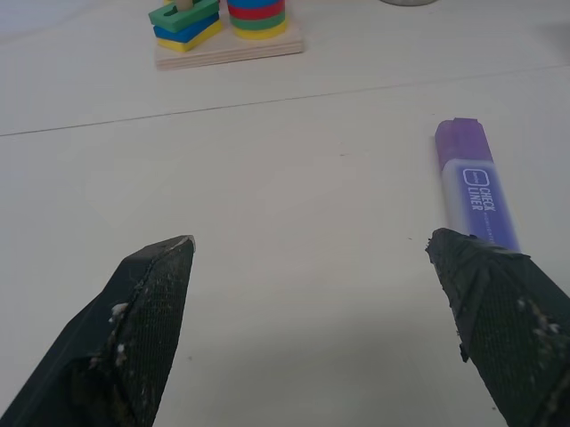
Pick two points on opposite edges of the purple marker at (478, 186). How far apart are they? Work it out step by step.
Actual size ≈ 2.8 cm
Opposite edges: (445, 196), (498, 181)
Apparent size = √((498 − 445)² + (196 − 181)²) = 55 px
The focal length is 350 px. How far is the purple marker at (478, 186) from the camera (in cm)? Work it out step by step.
Distance = focal length × actual size ÷ apparent size = 350 × 2.8 ÷ 55 = 17.8 cm
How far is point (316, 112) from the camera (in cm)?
25.8
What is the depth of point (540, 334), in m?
0.061
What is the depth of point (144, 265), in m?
0.075
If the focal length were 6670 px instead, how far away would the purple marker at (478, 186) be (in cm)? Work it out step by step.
Distance = focal length × actual size ÷ apparent size = 6670 × 2.8 ÷ 55 = 339.6 cm
